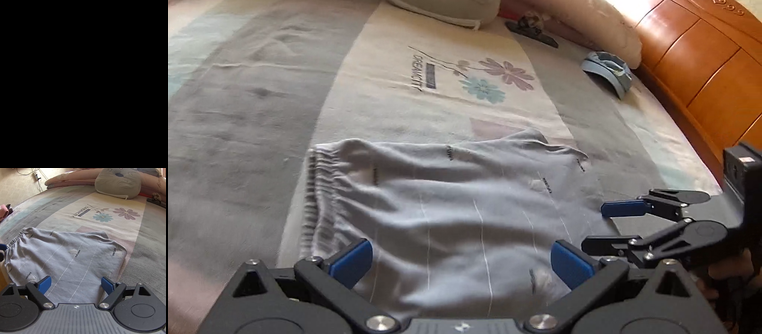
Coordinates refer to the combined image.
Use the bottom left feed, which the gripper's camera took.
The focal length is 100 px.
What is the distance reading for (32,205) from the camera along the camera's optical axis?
61.9 cm

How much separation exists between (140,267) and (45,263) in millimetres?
202

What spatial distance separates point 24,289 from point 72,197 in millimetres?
592

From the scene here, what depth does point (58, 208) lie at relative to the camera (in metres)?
0.432

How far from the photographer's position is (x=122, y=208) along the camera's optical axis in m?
0.368

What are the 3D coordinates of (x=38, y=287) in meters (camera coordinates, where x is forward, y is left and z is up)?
(0.093, 0.050, -0.041)

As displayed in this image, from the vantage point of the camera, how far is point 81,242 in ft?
0.741

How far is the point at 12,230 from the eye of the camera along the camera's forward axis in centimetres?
39.2

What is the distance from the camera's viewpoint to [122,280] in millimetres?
160

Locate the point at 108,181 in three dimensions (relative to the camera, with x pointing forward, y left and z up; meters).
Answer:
(0.471, -0.169, 0.446)

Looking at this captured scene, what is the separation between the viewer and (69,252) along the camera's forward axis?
21.4 centimetres

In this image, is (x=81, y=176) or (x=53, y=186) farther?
(x=53, y=186)

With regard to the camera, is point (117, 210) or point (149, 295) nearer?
point (149, 295)

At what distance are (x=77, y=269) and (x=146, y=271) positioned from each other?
144 millimetres

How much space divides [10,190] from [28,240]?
1.649 m

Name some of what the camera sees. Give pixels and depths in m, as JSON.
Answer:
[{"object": "rolled pink quilt", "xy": [67, 181], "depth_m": 0.861}, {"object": "grey cushion", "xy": [118, 183], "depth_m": 0.436}, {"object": "elastic waistband", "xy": [16, 238], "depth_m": 0.260}, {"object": "bed", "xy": [150, 247], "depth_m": 0.205}, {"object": "grey shorts", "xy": [67, 257], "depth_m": 0.204}]

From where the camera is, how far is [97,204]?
1.357 ft
